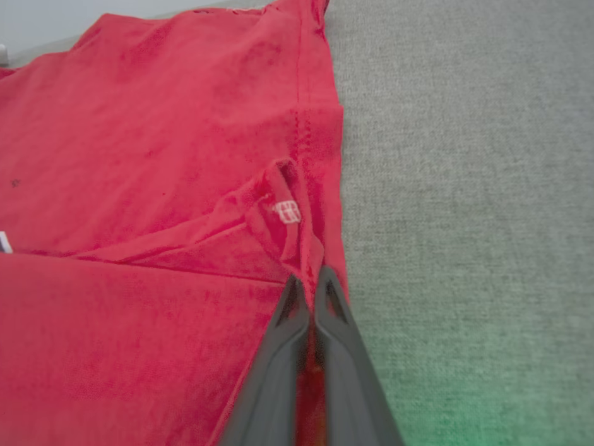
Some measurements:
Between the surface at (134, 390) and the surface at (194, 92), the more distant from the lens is the surface at (194, 92).
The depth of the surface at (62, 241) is 13 centimeters.
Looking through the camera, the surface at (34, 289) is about 12 centimeters away.
